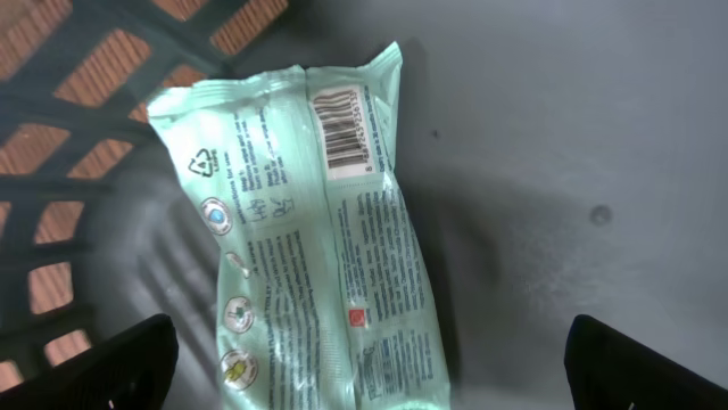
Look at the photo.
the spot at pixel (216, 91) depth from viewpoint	117 millimeters.
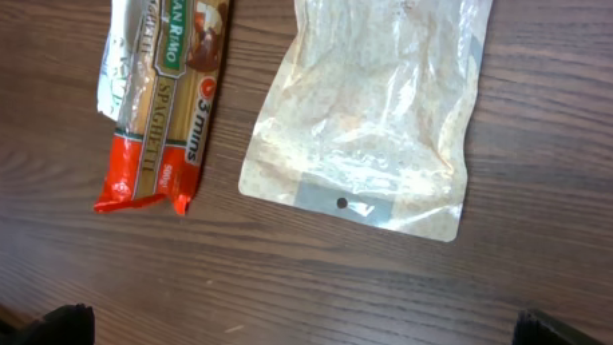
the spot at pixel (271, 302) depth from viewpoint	365 millimeters.
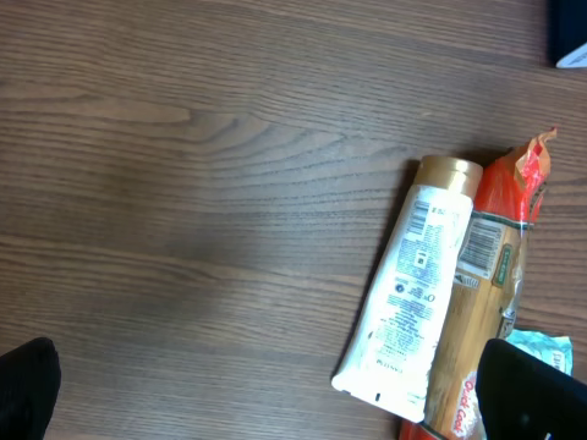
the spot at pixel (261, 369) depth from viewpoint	343 millimeters.
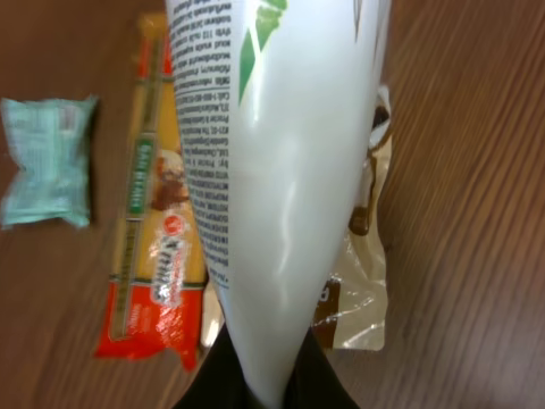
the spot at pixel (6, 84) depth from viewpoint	385 millimeters.
